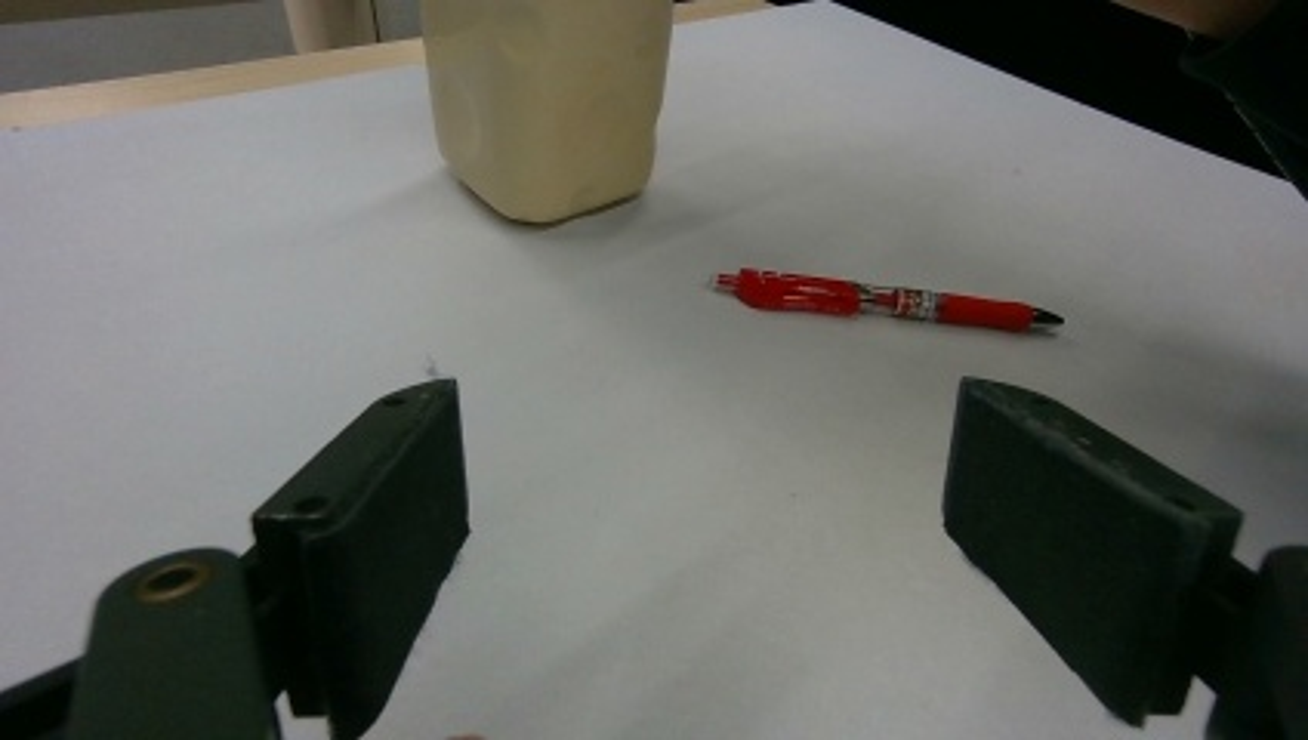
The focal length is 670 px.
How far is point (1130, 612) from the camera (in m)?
0.072
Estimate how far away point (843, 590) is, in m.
0.188
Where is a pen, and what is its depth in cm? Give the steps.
Location: (886, 300)
Edge pixels: (713, 285), (1063, 320)
Size in pixels = sqrt((1063 - 713)**2 + (320 - 285)**2) = 352 px
Actual size ~ 14.9 cm
Depth = focal length * actual size / size in pixels = 670 * 14.9 / 352 = 28.4 cm
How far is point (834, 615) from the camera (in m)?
0.182
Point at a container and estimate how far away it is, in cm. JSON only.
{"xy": [547, 103], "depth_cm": 25.3}
